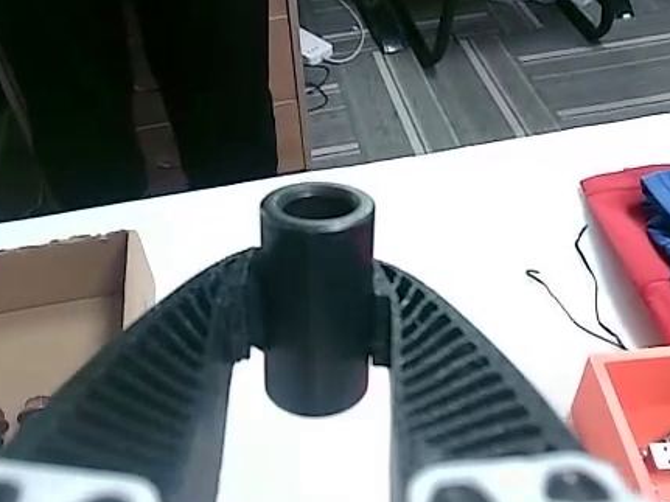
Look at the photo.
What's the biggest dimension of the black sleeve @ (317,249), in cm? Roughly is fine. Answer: 5cm
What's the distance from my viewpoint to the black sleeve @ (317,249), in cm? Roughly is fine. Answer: 13cm
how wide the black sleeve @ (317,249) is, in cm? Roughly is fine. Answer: 2cm
